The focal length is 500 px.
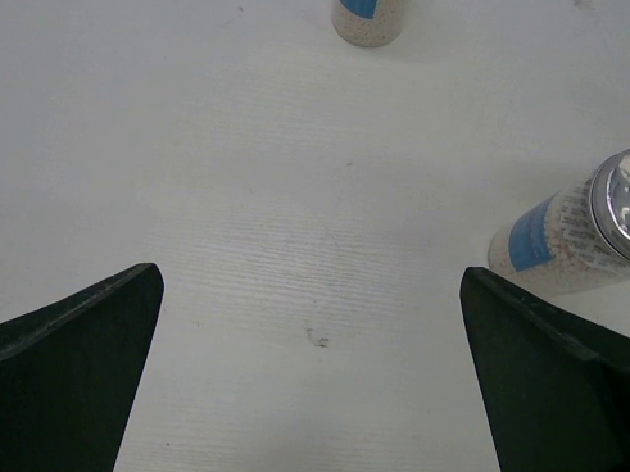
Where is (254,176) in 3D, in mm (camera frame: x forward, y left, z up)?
(365, 43, 43)

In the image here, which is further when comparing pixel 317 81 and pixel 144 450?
pixel 317 81

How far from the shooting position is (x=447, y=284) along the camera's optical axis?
35.0 centimetres

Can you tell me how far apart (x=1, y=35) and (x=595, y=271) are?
1.454 feet

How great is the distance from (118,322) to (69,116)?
0.30 meters

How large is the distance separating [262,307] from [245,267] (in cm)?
3.0

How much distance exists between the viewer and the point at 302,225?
0.36 metres

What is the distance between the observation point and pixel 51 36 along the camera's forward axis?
38.7 centimetres

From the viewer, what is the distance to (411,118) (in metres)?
0.38

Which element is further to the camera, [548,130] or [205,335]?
[548,130]

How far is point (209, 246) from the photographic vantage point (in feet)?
1.16

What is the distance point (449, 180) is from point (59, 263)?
0.28 meters

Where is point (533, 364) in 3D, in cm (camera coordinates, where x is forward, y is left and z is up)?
(10.0, -4.4, -2.6)

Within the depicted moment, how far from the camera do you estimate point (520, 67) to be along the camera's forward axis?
39.0cm

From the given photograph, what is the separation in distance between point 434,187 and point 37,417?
0.32 meters

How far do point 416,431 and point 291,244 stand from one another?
149 millimetres

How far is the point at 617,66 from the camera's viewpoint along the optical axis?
1.288 feet

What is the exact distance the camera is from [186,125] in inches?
14.67

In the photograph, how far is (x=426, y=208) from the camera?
0.36 m

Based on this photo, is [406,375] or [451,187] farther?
[451,187]

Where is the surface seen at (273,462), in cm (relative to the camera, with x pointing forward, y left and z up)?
(32.3, 2.6, -14.4)
